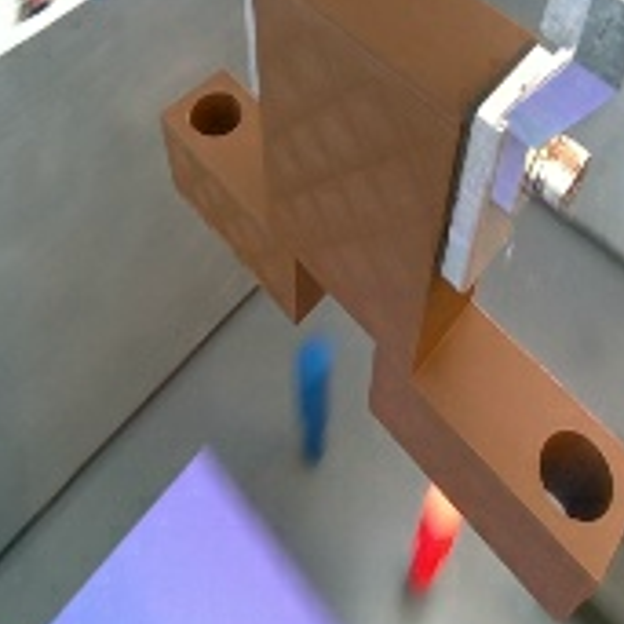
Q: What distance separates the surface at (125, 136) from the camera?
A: 17 inches.
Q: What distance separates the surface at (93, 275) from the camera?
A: 16 inches.
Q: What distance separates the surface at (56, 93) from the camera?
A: 15 inches.
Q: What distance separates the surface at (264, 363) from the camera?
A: 18 inches.
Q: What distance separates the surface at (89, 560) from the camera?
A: 16 inches.
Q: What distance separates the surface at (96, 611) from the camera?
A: 13 inches.
